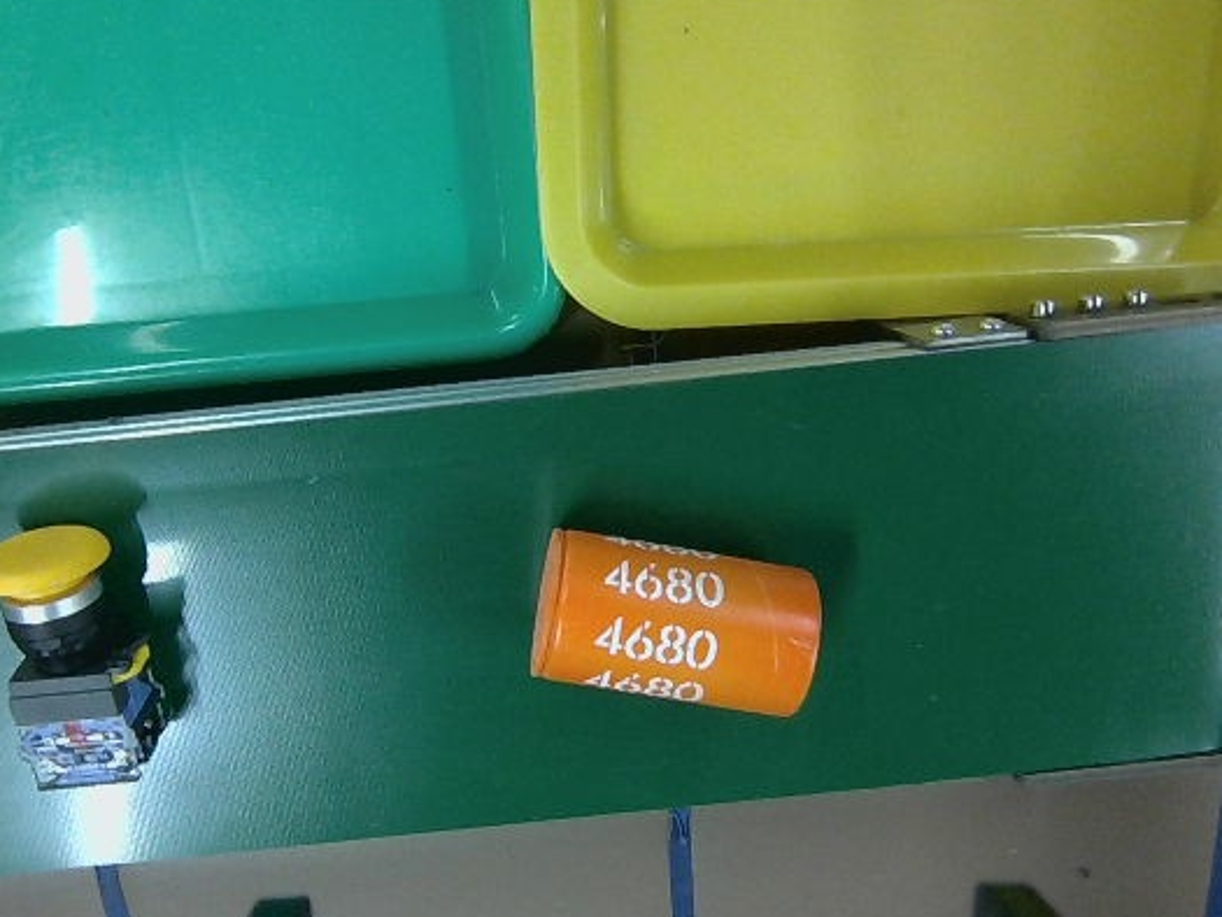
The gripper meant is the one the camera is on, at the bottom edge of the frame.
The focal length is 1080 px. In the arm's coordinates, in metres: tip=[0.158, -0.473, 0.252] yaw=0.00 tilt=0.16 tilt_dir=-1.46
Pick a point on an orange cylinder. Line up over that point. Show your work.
Orange cylinder: at (636, 617)
Where the gripper would land: (587, 575)
Error right in the image ≈ 0.014 m
Error up in the image ≈ -0.012 m
Image right, in the arm's axes = (cos(yaw), sin(yaw)) = (cos(0.00), sin(0.00)) = (1.000, 0.000)
Image up, in the arm's axes = (-sin(yaw), cos(yaw)) = (0.000, 1.000)
Move = error right · image right + error up · image up = 0.014 · (1.000, 0.000) + (-0.012) · (0.000, 1.000) = (0.014, -0.012) m
Target = tip + move = (0.158, -0.473) + (0.014, -0.012) = (0.172, -0.485) m
Length of the move = √(0.014² + (-0.012)²) = 0.018 m
Lined up before the move (within 0.02 m)? 0.018 < 0.02, so yes
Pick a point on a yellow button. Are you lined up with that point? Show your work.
Yellow button: at (43, 564)
Where the gripper would land: (587, 575)
Error right in the image ≈ -0.159 m
Error up in the image ≈ 0.007 m
Image right, in the arm's axes = (cos(yaw), sin(yaw)) = (cos(0.00), sin(0.00)) = (1.000, 0.000)
Image up, in the arm's axes = (-sin(yaw), cos(yaw)) = (0.000, 1.000)
Move = error right · image right + error up · image up = -0.159 · (1.000, 0.000) + 0.007 · (0.000, 1.000) = (-0.159, 0.007) m
Target = tip + move = (0.158, -0.473) + (-0.159, 0.007) = (-0.001, -0.466) m
Length of the move = √((-0.159)² + 0.007²) = 0.159 m
Lined up (within 0.02 m)? 0.159 ≥ 0.02, so no
